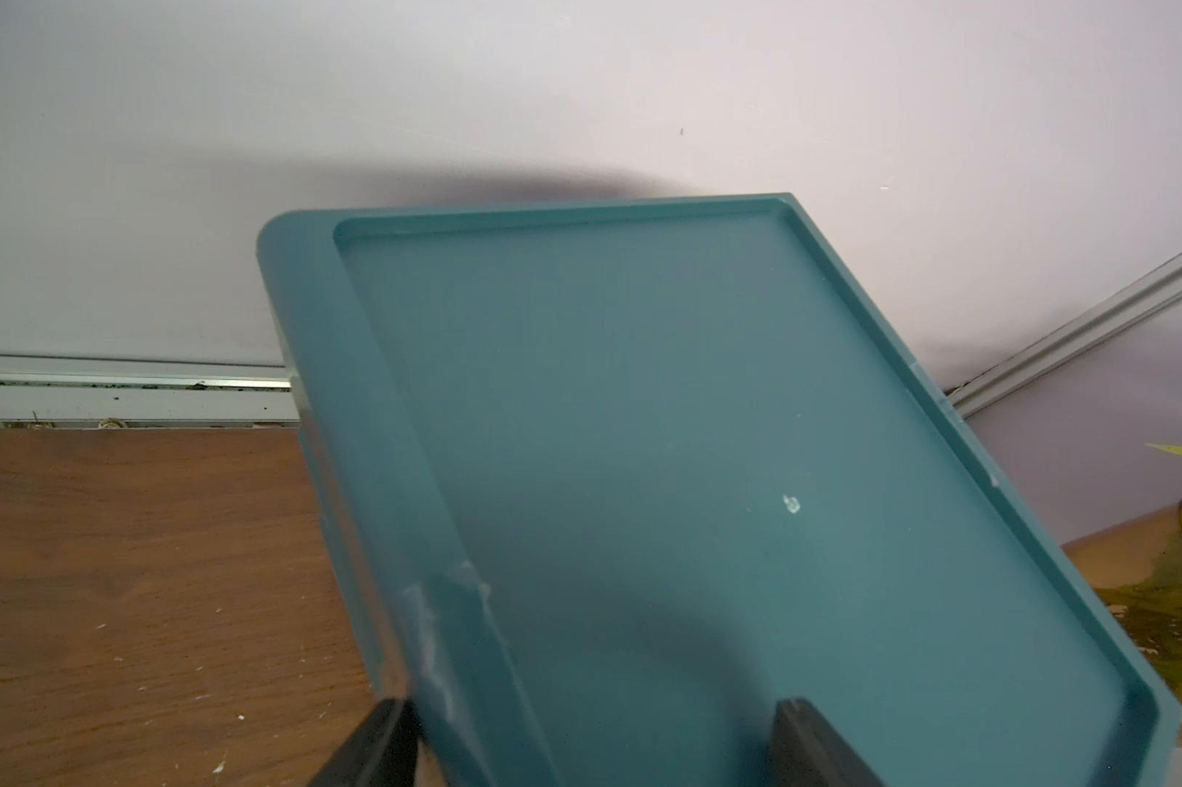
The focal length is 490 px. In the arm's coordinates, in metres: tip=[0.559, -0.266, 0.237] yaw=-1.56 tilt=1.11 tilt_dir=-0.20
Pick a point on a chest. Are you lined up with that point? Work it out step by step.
Chest: pixel (664, 411)
Spot straight below the gripper: (604, 692)
Error right in the image: about 0.015 m
Error up in the image: about 0.062 m
Image right, in the arm's axes = (cos(yaw), sin(yaw)) = (cos(-1.56), sin(-1.56)) = (0.011, -1.000)
Image up, in the arm's axes = (-sin(yaw), cos(yaw)) = (1.000, 0.011)
Move = error right * image right + error up * image up = 0.015 * (0.011, -1.000) + 0.062 * (1.000, 0.011) = (0.062, -0.014) m
Goal = tip + move = (0.559, -0.266) + (0.062, -0.014) = (0.621, -0.280) m
Length of the move = sqrt(0.062^2 + (-0.014)^2) = 0.064 m
Lined up (within 0.02 m)? 0.064 >= 0.02, so no
